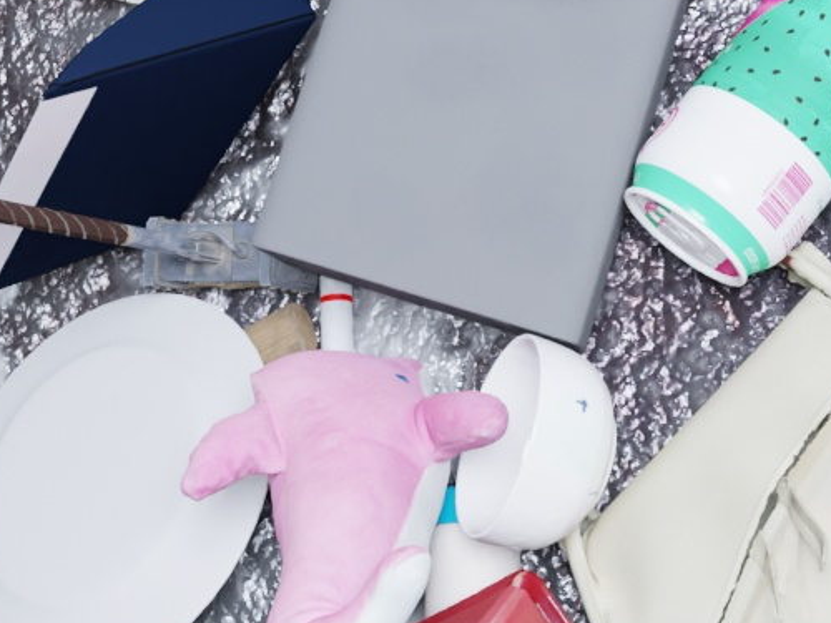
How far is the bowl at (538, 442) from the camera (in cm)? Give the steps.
Opposite edges: (532, 334), (532, 549)
Real span: about 10.8 cm
Span in the image = 549 - 334 = 215 px
Focal length: about 1530 px
Depth = focal length * real span / span in the image = 1530 * 10.8 / 215 = 76.9 cm
